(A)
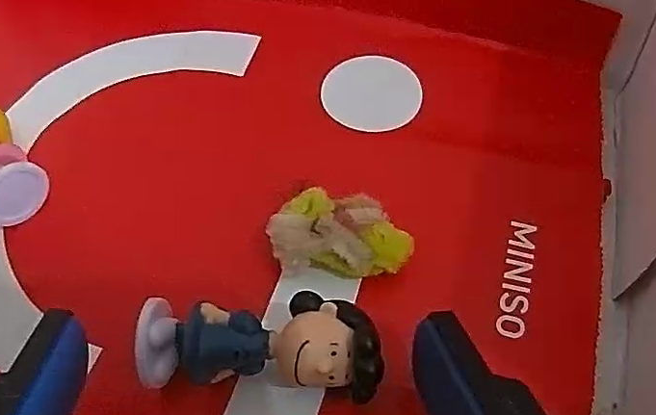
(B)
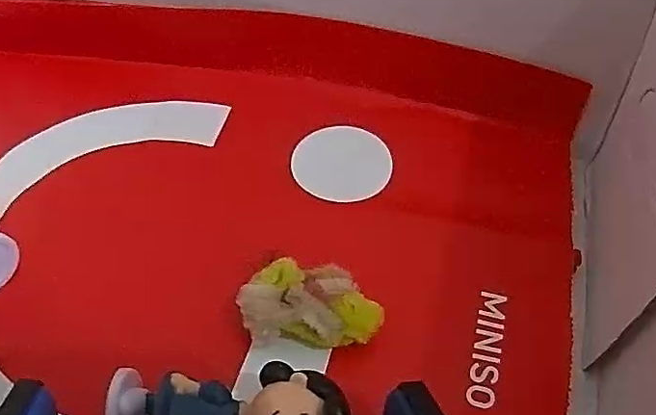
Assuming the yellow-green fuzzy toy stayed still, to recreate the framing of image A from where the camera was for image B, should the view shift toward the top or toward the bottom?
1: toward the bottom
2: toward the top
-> 1
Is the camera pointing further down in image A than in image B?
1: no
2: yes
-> 2
